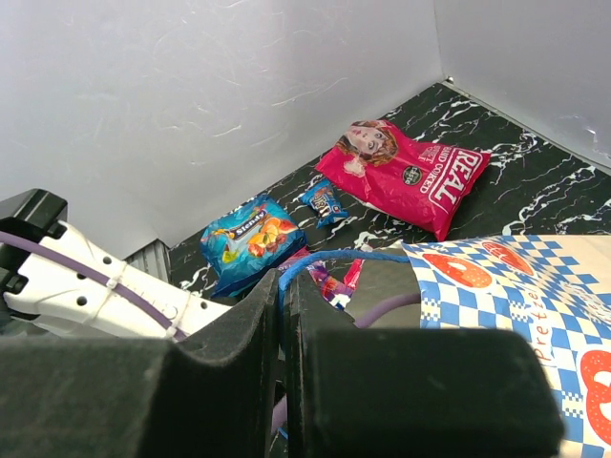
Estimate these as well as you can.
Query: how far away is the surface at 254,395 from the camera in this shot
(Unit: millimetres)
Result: I'd estimate 81 millimetres.
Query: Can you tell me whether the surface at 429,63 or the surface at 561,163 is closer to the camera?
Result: The surface at 561,163 is in front.
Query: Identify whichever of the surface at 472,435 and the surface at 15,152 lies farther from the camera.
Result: It would be the surface at 15,152.
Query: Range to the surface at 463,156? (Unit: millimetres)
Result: About 603 millimetres.
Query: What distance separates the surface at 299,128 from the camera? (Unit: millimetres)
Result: That's 788 millimetres.
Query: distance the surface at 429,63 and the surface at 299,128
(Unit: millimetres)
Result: Best guess: 317 millimetres.
